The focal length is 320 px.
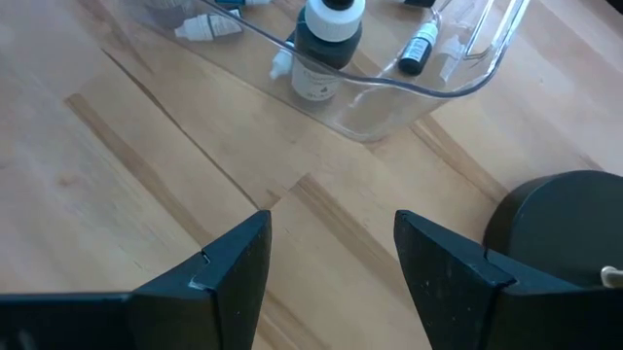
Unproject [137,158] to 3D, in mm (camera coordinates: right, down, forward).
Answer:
(-119, -11, 217)

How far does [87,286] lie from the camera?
198 millimetres

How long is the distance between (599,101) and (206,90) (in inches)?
12.88

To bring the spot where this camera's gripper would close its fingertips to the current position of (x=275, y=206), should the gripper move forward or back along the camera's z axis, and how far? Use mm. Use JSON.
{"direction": "forward", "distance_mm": 112}

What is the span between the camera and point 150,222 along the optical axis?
0.210 m

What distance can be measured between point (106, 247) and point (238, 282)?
7.07 inches

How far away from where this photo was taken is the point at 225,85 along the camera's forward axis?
23.5 cm

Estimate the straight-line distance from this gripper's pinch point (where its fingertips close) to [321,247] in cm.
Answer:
11.5

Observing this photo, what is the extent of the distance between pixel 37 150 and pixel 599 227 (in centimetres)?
38.7

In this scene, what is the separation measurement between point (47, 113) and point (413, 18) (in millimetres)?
286

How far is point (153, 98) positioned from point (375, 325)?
221 millimetres

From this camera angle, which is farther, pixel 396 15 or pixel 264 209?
pixel 396 15

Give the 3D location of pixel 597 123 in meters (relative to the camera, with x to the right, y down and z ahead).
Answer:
(0.243, -0.043, 0.267)

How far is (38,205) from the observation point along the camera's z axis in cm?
20.4

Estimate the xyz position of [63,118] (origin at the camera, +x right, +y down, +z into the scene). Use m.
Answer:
(-0.170, -0.039, 0.217)

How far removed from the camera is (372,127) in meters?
0.242

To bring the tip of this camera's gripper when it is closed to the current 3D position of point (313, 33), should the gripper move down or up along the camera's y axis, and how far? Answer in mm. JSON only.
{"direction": "up", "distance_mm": 89}

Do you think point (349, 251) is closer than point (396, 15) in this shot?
Yes

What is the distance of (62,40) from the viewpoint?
227mm

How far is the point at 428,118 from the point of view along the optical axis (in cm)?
24.9

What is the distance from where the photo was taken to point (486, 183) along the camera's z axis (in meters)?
0.244

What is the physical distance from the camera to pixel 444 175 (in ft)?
0.790

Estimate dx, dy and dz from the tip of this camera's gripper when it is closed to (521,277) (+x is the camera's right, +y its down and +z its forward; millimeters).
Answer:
(31, 2, -46)

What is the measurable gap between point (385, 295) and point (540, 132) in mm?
185

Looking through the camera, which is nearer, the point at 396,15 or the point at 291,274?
the point at 291,274
